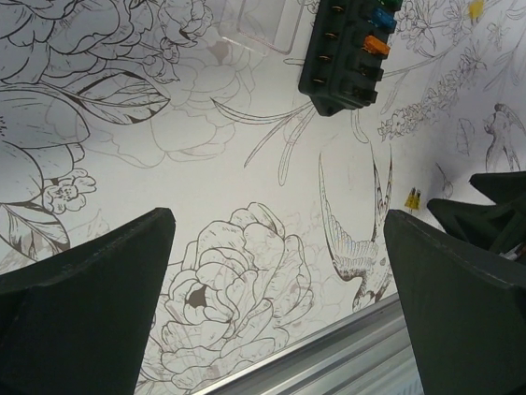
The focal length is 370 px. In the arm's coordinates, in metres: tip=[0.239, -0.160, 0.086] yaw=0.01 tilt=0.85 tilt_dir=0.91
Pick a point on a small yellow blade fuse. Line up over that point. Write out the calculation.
Small yellow blade fuse: at (477, 6)
Spot straight below the gripper: (190, 174)
Gap right in the picture ≈ 0.291 m
Gap up in the picture ≈ 0.122 m
Picture right, in the arm's axes = (cos(yaw), sin(yaw)) = (cos(0.01), sin(0.01)) = (1.000, 0.010)
Picture up, in the arm's axes = (-sin(yaw), cos(yaw)) = (-0.010, 1.000)
Move = gap right × picture right + gap up × picture up = 0.291 × (1.000, 0.010) + 0.122 × (-0.010, 1.000) = (0.290, 0.125) m
New position = tip + move = (0.239, -0.160) + (0.290, 0.125) = (0.529, -0.035) m
Distance to move = √(0.290² + 0.125²) = 0.316 m
Lined up to begin with (within 0.02 m)? 0.316 ≥ 0.02, so no
